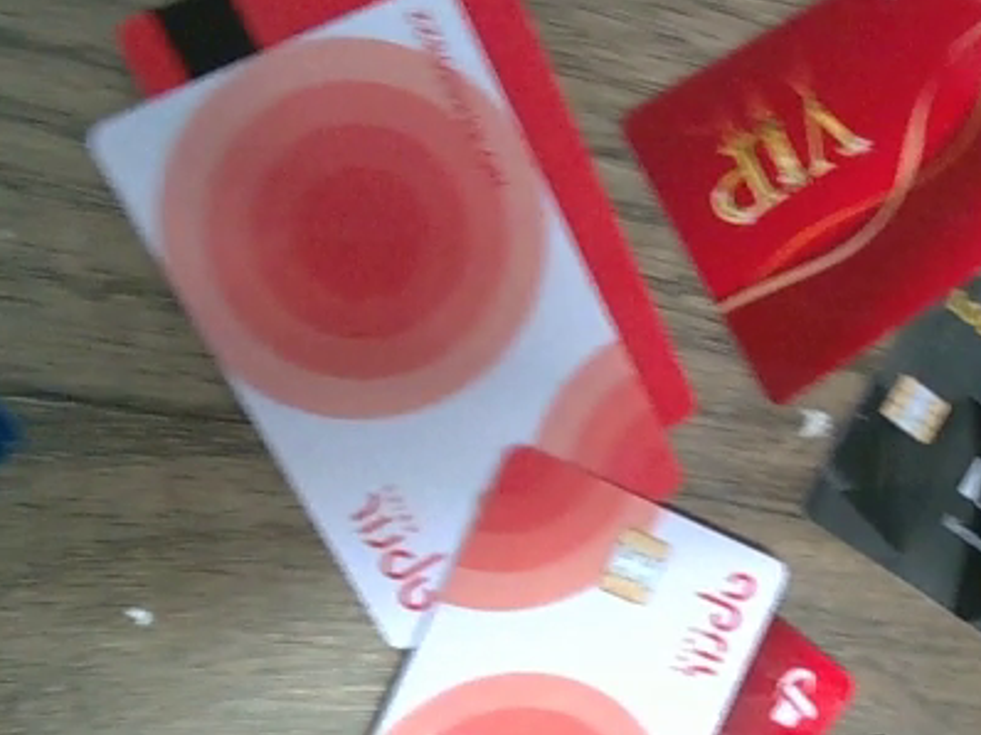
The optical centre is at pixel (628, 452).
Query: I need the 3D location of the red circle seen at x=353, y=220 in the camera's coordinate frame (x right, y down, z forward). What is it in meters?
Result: (-0.040, -0.034, 0.140)
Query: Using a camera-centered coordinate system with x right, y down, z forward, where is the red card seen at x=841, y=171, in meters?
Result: (0.036, -0.048, 0.163)
